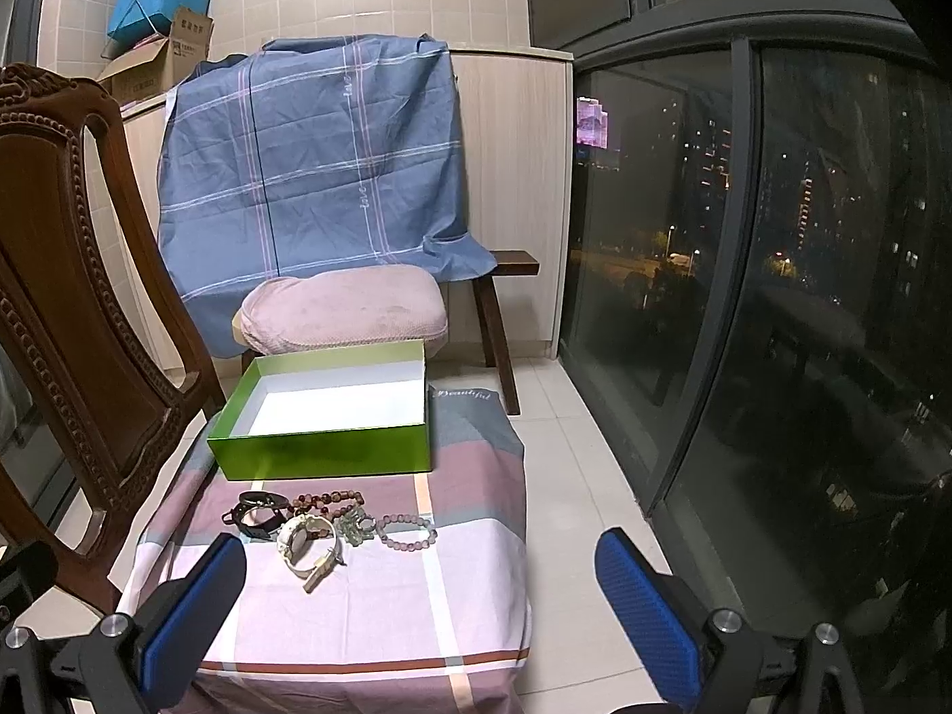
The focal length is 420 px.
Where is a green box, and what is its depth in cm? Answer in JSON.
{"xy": [344, 411], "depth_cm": 60.6}
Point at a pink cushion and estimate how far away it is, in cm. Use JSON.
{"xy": [370, 304], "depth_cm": 73.5}
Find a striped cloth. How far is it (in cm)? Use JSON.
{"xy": [408, 650], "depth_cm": 32.2}
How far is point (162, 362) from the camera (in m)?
1.467
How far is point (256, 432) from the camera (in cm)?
58.5
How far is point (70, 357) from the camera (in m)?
0.315
